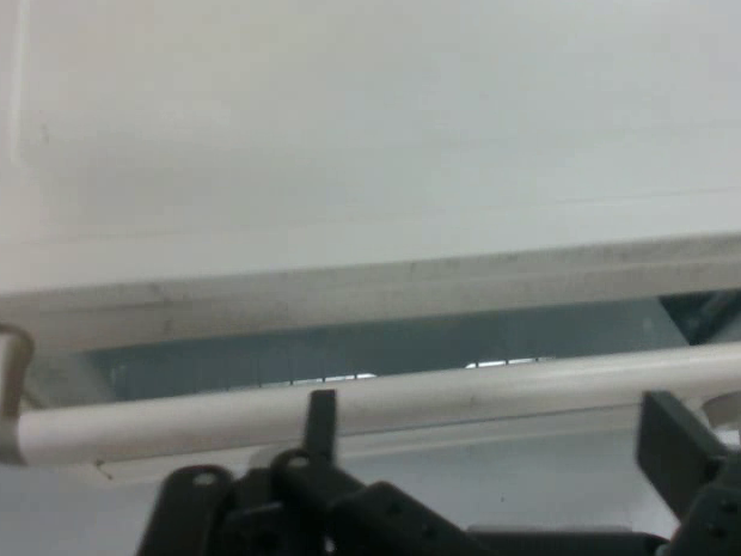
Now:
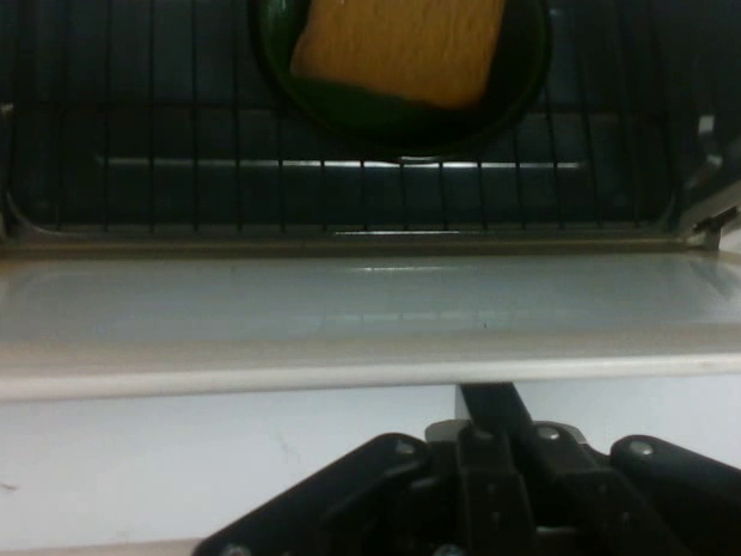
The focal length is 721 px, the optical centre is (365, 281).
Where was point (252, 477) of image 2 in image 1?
out of view
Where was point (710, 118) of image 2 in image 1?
[650, 319]
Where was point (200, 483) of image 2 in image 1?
out of view
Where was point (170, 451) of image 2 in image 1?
out of view
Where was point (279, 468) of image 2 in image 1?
out of view
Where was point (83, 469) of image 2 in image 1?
out of view
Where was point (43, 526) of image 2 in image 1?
out of view
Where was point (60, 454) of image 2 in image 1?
out of view
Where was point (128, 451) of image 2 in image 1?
out of view
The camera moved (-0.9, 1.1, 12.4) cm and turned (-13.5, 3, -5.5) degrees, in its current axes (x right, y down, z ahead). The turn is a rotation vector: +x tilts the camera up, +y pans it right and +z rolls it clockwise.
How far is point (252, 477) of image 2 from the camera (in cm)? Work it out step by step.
In image 1: out of view, so can't triangulate
Depth: about 41.3 cm
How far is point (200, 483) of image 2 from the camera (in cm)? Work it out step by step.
In image 1: out of view, so can't triangulate
Depth: about 40.8 cm
